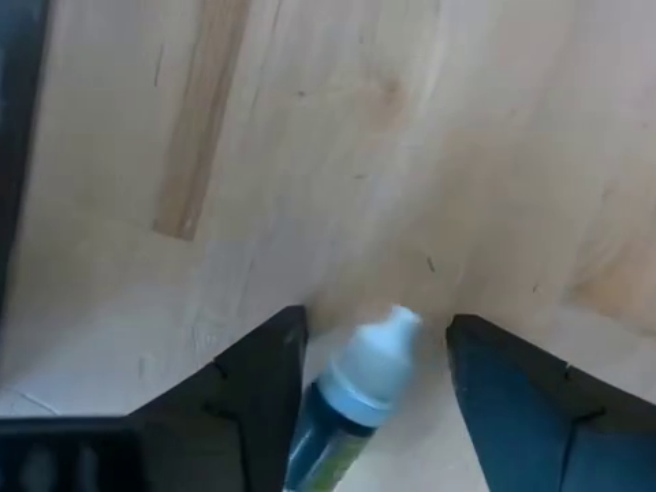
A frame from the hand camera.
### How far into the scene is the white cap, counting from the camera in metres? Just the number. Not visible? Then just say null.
0.106

